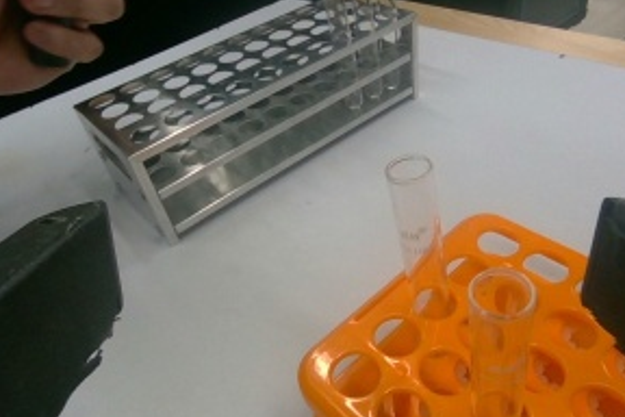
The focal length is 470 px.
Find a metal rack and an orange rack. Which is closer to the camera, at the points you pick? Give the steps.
Metal rack: at (200, 129), depth ≈ 28.7 cm
Orange rack: at (385, 372), depth ≈ 17.1 cm
Comparison: 17.1 < 28.7
Closer: orange rack
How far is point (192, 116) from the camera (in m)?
0.291
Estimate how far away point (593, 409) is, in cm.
15.4
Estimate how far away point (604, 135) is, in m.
0.332
